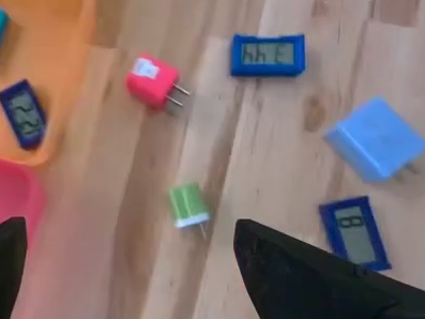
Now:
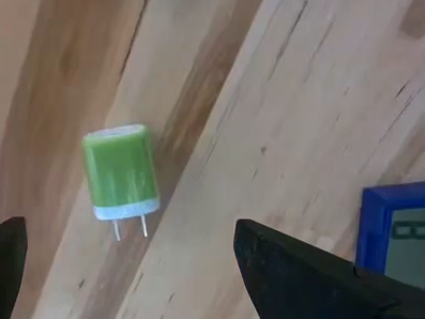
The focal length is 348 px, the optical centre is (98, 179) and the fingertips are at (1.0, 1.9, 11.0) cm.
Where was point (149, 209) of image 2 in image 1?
[205, 216]
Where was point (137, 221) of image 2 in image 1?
[199, 229]
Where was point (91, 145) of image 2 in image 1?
[171, 189]
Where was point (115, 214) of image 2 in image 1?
[188, 221]
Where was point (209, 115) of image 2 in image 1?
[225, 177]
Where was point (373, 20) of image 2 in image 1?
[290, 127]
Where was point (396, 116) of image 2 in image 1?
[319, 168]
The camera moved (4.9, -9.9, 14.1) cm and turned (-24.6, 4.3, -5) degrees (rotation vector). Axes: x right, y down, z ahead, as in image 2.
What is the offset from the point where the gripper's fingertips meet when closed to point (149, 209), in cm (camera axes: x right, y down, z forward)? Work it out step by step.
In image 1: (205, 216)
Lens distortion: small
Corrected for the turn = (205, 216) rotated by (24.6, -4.3, 5) degrees = (184, 72)
Disparity in y = 72 - 209 = -137 px
Pixels from centre = 72 - 179 = -107 px
Depth = (focal length × move down - pixels from centre × move ahead) / disparity = (348 × (-9.9) - (-107) × 14.1) / (-137) = (-3445.2 - (-1508.7)) / (-137) = -1936.5 / (-137) = 14.1 cm
Right of the camera = (x - centre x) × depth / focal length = (149 - 98) × 14.1 / 348 = 2.1 cm
Down from the camera = (y - centre y) × depth / focal length = (209 - 179) × 14.1 / 348 = 1.2 cm
From the fingertips = (right, down, depth) - fingertips = (2.1, 1.2, 14.1) - (1.0, 1.9, 11.0) = (1.1, -0.7, 3.1) cm
Is that point where the fingertips would close? no
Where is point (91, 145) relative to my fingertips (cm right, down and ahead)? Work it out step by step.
In image 1: (171, 189)
Lens distortion: small
Corrected for the turn = (171, 189) rotated by (24.6, -4.3, 5) degrees = (154, 39)
Disparity in y = 39 - 145 = -106 px
Pixels from centre = 39 - 179 = -140 px
Depth = (focal length × move down - pixels from centre × move ahead) / disparity = (348 × (-9.9) - (-140) × 14.1) / (-106) = (-3445.2 - (-1974)) / (-106) = -1471.2 / (-106) = 13.9 cm
Right of the camera = (x - centre x) × depth / focal length = (91 - 98) × 13.9 / 348 = -0.3 cm
Down from the camera = (y - centre y) × depth / focal length = (145 - 179) × 13.9 / 348 = -1.4 cm
From the fingertips = (right, down, depth) - fingertips = (-0.3, -1.4, 13.9) - (1.0, 1.9, 11.0) = (-1.3, -3.3, 2.9) cm
Is that point where the fingertips would close? no
